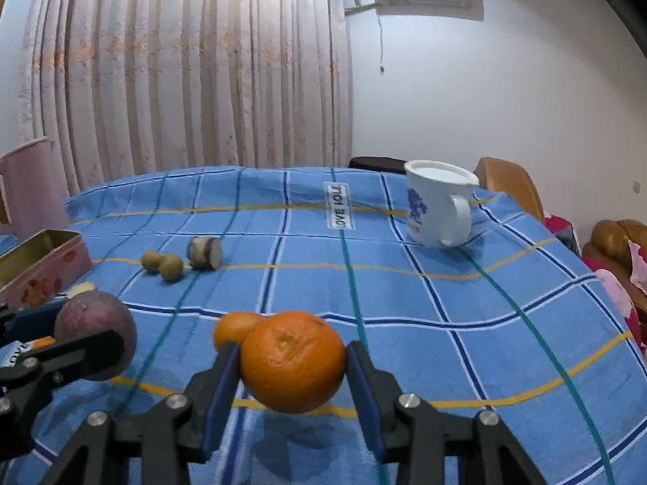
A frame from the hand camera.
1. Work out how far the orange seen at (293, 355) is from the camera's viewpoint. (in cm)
Around 10.3 cm
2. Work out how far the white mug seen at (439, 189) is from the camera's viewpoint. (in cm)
Around 27.3 cm
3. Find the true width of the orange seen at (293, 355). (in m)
Around 0.043 m
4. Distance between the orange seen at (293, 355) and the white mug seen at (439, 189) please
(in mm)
Around 273 mm
